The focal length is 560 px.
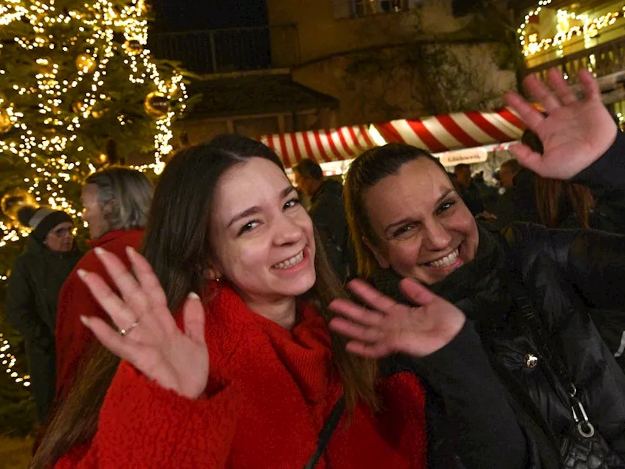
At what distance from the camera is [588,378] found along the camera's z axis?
1534mm

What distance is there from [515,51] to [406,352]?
59.7 ft

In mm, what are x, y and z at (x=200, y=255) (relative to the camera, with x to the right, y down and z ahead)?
(-327, 62, 1654)

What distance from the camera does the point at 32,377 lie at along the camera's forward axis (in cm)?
478

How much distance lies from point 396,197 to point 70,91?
17.3 feet

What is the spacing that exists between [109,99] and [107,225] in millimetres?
3404

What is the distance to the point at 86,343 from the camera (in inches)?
120

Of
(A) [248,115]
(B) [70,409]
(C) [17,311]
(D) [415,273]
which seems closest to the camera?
(B) [70,409]

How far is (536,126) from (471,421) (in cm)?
81

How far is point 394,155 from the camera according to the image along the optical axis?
2.06 m

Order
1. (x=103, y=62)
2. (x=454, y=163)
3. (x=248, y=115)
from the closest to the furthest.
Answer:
(x=103, y=62)
(x=454, y=163)
(x=248, y=115)

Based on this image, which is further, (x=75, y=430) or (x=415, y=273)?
(x=415, y=273)

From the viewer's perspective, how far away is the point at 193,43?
19.4 metres

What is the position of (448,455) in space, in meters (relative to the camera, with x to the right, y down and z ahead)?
(0.37, 0.60, 1.49)

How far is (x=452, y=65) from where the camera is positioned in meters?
16.7

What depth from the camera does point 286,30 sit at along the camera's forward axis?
1909 cm

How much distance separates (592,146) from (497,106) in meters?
15.7

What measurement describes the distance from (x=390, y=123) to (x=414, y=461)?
8272 mm

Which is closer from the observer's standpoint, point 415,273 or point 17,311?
point 415,273

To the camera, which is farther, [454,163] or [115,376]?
[454,163]

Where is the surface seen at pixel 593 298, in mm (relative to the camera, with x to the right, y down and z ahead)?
(848, 193, 1659)

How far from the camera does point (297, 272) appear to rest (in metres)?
1.64

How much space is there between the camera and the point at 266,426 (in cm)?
142
